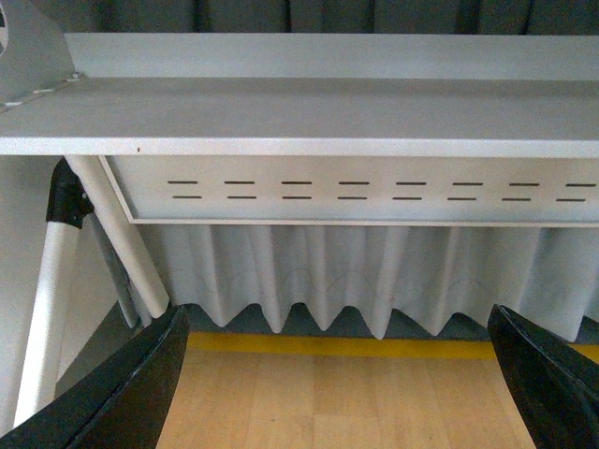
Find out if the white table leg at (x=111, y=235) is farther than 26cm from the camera Yes
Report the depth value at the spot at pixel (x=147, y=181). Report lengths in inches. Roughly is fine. Somewhere near 21in.
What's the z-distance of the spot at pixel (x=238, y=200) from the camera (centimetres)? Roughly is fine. 55cm from the camera.
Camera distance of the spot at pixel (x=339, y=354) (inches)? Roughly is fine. 30in, roughly.
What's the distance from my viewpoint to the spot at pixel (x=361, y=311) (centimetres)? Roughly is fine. Approximately 79cm.
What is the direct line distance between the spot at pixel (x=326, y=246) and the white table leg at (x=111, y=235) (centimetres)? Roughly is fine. 36cm
